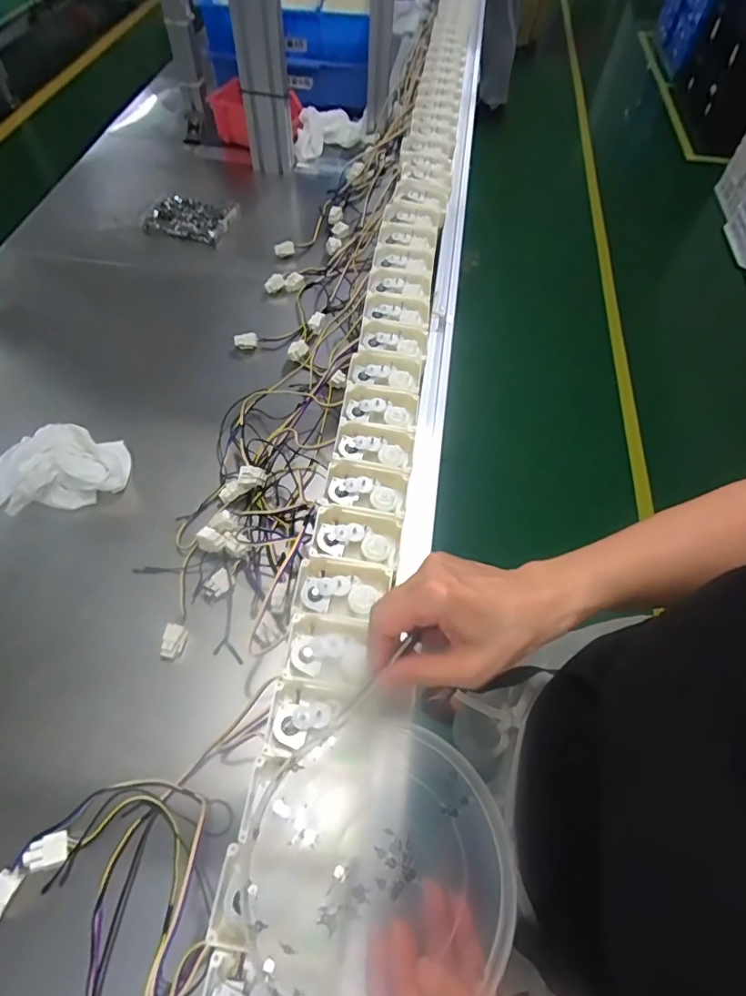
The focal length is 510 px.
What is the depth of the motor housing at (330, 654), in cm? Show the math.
Edges: (287, 654), (366, 654)
Physical span ≈ 6.2 cm
Span in pixels = 366 − 287 = 79 px
Depth = focal length × physical span / span in pixels = 510 × 6.2 / 79 = 40.0 cm
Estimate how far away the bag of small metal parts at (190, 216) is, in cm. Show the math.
Edges: (149, 210), (228, 228)
Physical span ≈ 15.5 cm
Span in pixels = √((228 − 149)² + (228 − 210)²) = 81 px
Depth = focal length × physical span / span in pixels = 510 × 15.5 / 81 = 97.6 cm
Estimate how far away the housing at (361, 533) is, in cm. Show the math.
Edges: (314, 528), (399, 542)
Physical span ≈ 7.8 cm
Span in pixels = √((399 − 314)² + (542 − 528)²) = 86 px
Depth = focal length × physical span / span in pixels = 510 × 7.8 / 86 = 46.3 cm
